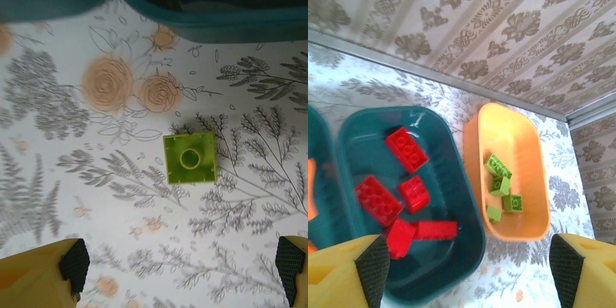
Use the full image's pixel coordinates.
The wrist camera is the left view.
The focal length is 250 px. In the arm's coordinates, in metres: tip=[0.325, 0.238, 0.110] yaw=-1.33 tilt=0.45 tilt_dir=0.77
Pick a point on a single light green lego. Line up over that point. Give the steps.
Single light green lego: at (190, 157)
Spot straight below the gripper: (210, 197)
Offset right in the image ~ -0.010 m
Offset up in the image ~ 0.030 m
Image right, in the arm's axes = (cos(yaw), sin(yaw)) = (cos(-1.33), sin(-1.33)) = (0.238, -0.971)
Image up, in the arm's axes = (-sin(yaw), cos(yaw)) = (0.971, 0.238)
Move = offset right * image right + offset up * image up = -0.010 * (0.238, -0.971) + 0.030 * (0.971, 0.238) = (0.027, 0.017) m
Goal = tip + move = (0.325, 0.238) + (0.027, 0.017) = (0.352, 0.255) m
Length of the move = sqrt(0.027**2 + 0.017**2) = 0.032 m
Lined up before moving (within 0.02 m)? 0.032 >= 0.02, so no
